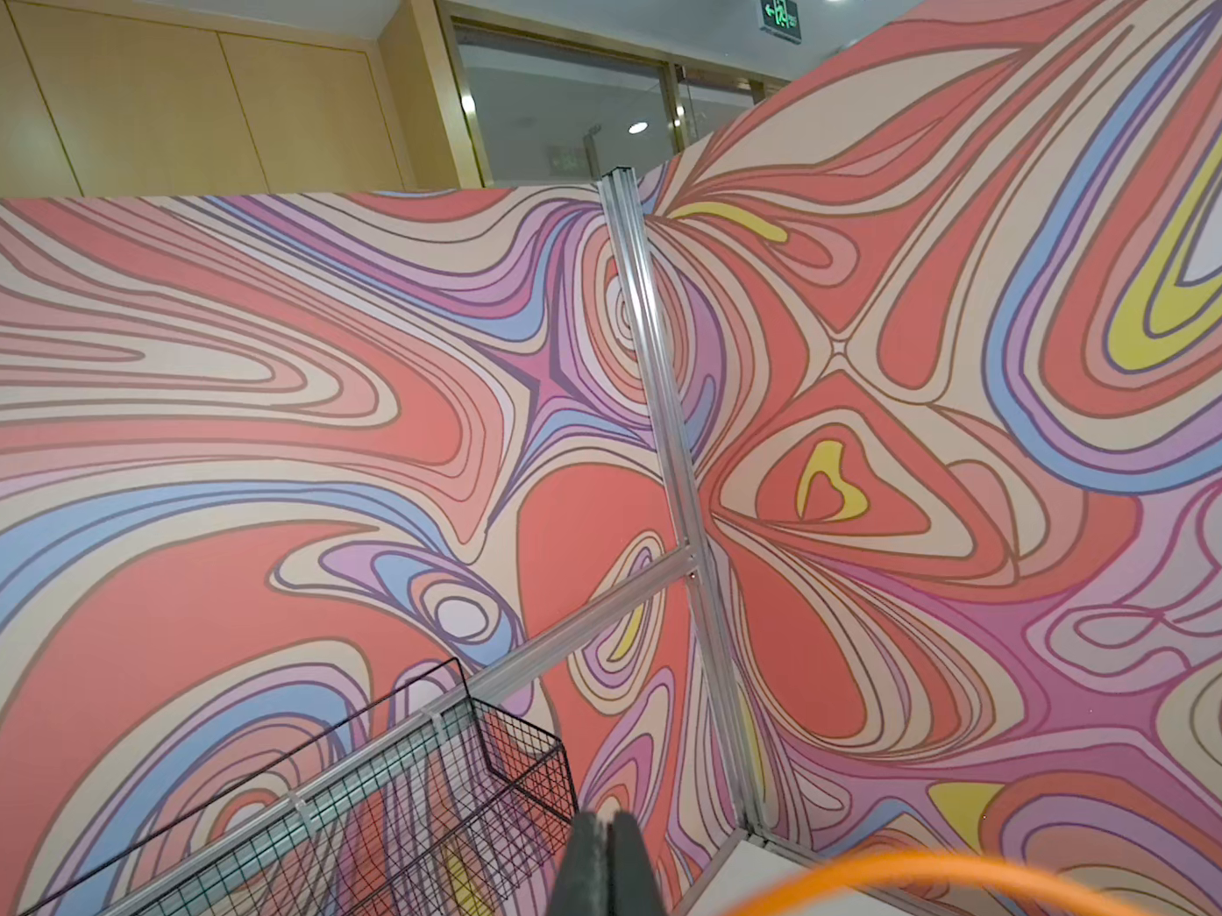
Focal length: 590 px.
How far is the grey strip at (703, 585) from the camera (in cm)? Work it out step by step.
True span ≈ 97.5 cm
Opposite edges: (614, 170), (756, 829)
Span in the image = √((756 - 614)² + (829 - 170)²) = 674 px
Depth = focal length · true span / span in the image = 590 · 97.5 / 674 = 85.3 cm
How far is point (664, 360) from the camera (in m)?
0.826
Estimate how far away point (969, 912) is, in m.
0.772
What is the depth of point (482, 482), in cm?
68.0
